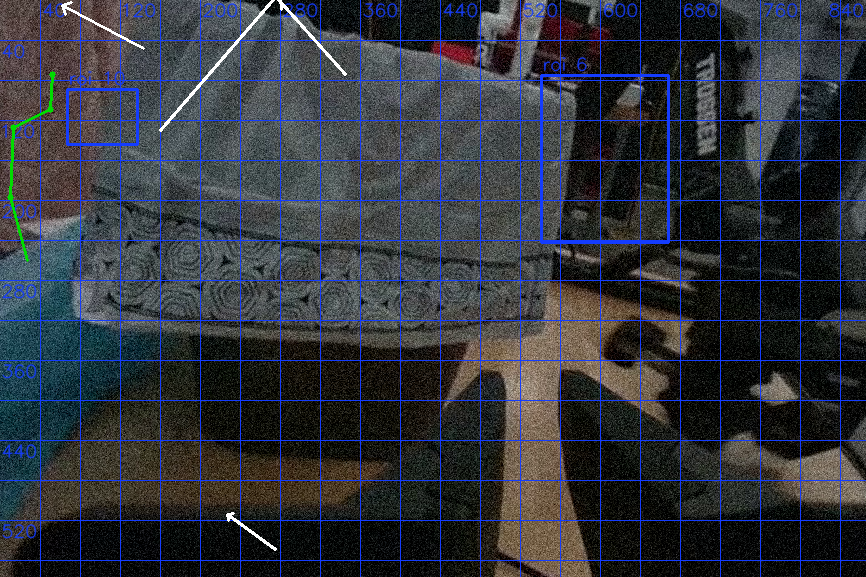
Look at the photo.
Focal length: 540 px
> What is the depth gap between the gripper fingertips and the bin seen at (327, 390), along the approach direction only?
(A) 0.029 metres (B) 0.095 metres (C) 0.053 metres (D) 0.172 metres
D
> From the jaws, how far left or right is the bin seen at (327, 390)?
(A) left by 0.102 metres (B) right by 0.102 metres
A
